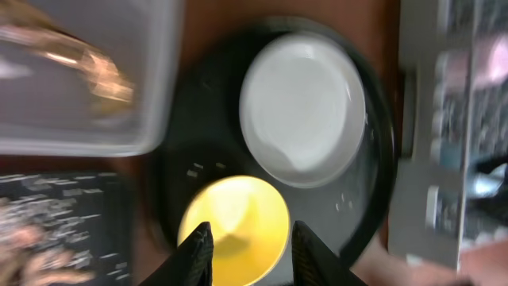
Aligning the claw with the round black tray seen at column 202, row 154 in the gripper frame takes 6.0 cm left and 6.9 cm down.
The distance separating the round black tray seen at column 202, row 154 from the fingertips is 20.9 cm.
